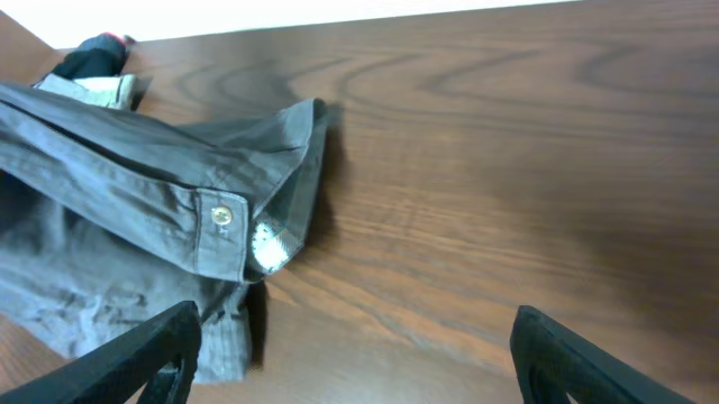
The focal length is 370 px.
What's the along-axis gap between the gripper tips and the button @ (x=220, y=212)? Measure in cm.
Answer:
Roughly 15.6 centimetres
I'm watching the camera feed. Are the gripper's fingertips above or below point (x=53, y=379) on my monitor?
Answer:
Above
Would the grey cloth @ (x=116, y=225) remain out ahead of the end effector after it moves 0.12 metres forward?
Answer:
Yes
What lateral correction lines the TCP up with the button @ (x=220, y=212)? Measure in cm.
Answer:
Left: 9.6 centimetres
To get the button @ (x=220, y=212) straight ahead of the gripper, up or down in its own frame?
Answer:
Down
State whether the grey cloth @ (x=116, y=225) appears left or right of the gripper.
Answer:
Left
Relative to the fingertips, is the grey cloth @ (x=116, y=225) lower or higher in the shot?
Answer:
Higher
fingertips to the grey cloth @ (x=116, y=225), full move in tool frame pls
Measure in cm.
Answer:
Left: 17.7 centimetres, then down: 5.5 centimetres, then forward: 16.1 centimetres
